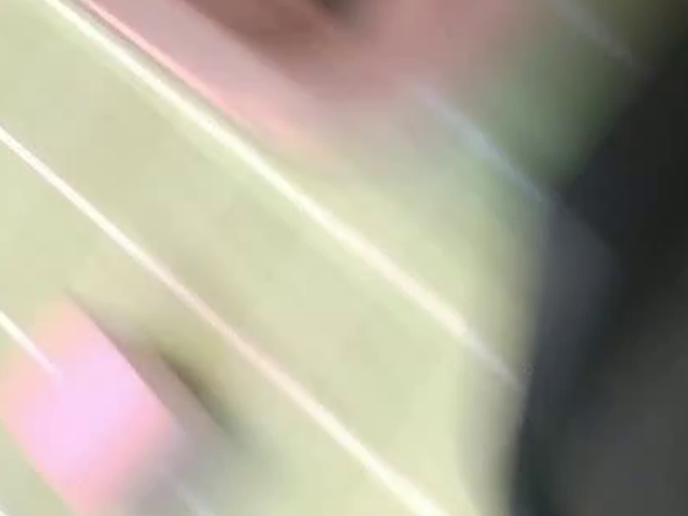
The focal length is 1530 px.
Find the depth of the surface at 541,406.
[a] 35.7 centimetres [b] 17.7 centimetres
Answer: [a]
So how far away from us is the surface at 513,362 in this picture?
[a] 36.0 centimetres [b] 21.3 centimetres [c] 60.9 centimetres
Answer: [a]
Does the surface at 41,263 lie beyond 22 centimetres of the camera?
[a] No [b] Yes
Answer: [b]
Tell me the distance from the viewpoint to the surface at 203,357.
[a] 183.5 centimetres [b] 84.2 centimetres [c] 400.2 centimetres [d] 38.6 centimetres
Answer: [d]
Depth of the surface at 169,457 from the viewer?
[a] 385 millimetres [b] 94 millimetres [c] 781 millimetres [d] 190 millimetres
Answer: [a]
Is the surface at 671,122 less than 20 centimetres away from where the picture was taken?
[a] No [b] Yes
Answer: [a]
